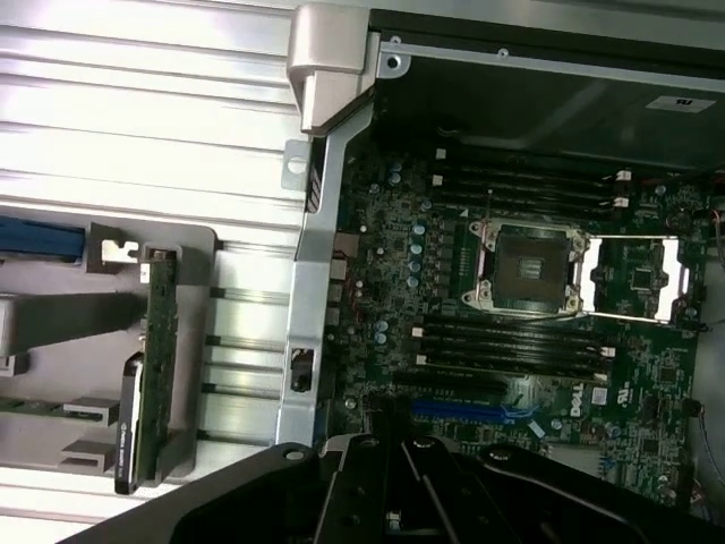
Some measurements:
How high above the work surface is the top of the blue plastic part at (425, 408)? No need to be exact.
0.03 m.

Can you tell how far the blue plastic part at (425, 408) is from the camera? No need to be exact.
0.35 m.

